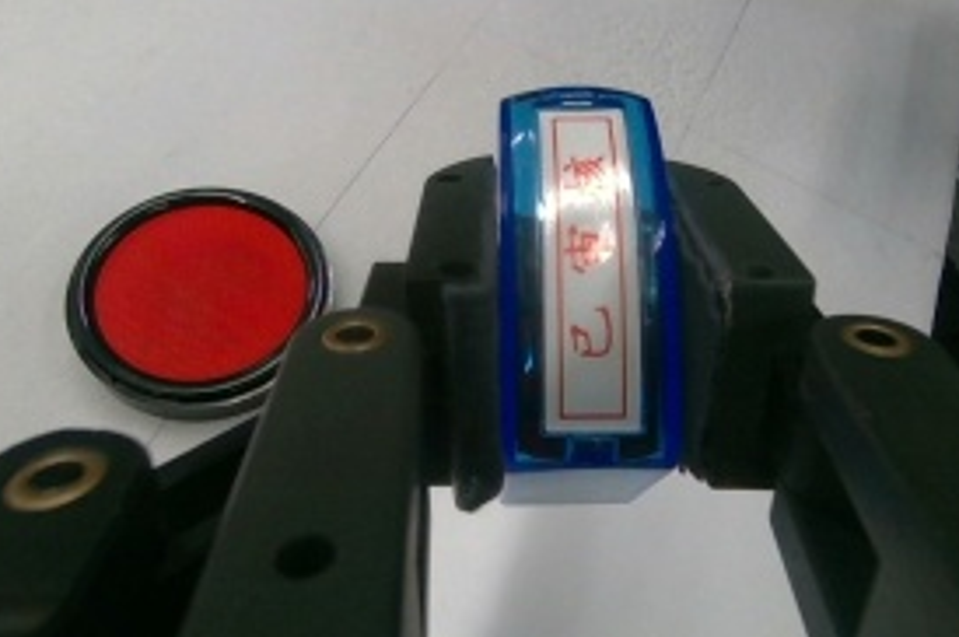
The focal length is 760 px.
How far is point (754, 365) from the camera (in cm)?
8.7
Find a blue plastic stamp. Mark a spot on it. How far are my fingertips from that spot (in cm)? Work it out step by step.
Where the fingertips would meet: pixel (555, 264), depth ≈ 10.8 cm
Blue plastic stamp: pixel (589, 327), depth ≈ 9.6 cm
Ahead = object depth - fingertip depth = 9.6 - 10.8 = -1.2 cm
Right of the fingertips ≈ 0.4 cm
Down from the fingertips ≈ 0.8 cm
Total distance = sqrt(ahead^2 + right^2 + down^2) = sqrt((-1.2)^2 + 0.4^2 + 0.8^2) = 1.5 cm
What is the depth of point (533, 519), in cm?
20.6
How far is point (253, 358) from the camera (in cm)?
20.2
